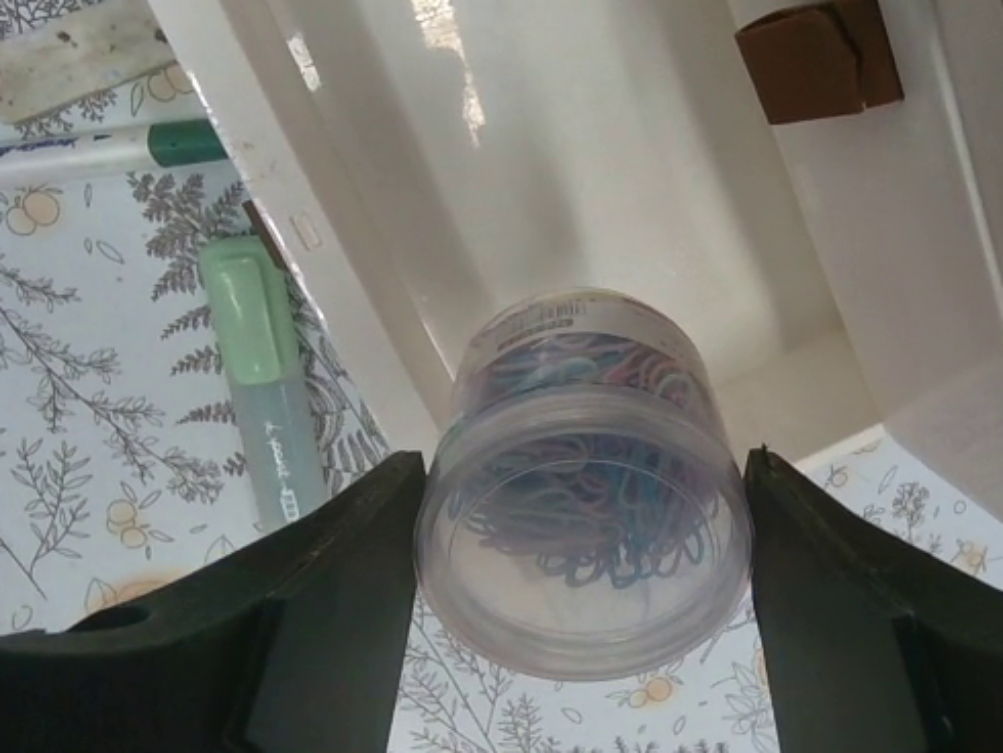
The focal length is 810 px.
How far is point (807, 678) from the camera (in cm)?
10.0
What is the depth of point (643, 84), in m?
0.268
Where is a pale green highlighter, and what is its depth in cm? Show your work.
Position in the image: (240, 277)
Edge pixels: (230, 389), (301, 372)
Size in the image = √((301 − 230)² + (389 − 372)²) = 73 px
True size ≈ 2.3 cm
Distance from the camera = focal length × true size / size in the image = 810 × 2.3 / 73 = 25.5 cm
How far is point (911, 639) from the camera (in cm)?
6.7
